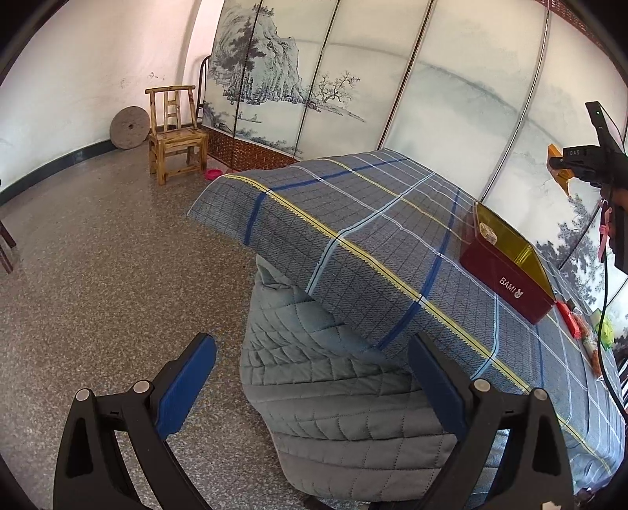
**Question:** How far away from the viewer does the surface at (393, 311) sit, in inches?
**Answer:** 9 in.

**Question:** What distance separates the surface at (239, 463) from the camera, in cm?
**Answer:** 49 cm.

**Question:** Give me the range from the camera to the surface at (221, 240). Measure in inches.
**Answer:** 45 in.

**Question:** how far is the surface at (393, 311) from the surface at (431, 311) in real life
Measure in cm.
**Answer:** 4 cm.

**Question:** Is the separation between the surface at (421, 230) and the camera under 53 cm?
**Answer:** Yes.

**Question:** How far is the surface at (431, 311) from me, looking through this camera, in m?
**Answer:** 0.21 m.

